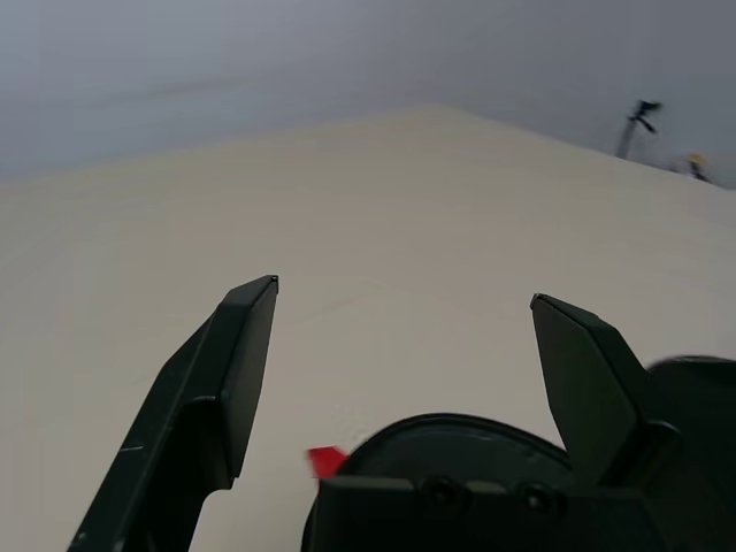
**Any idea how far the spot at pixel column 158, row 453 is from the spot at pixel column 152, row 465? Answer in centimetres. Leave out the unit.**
0.2

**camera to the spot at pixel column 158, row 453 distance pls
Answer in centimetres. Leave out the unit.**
6.7

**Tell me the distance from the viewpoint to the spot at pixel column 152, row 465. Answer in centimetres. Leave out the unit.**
6.5

